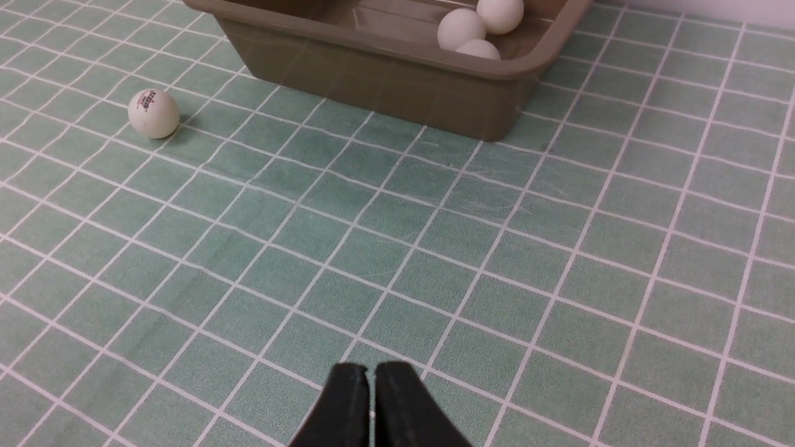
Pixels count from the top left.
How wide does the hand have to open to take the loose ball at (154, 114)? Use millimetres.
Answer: 43 millimetres.
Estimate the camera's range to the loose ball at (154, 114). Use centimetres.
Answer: 54.7 centimetres.
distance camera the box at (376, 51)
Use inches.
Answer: 18.0 inches.
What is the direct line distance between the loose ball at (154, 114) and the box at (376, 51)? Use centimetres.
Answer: 20.4 centimetres.
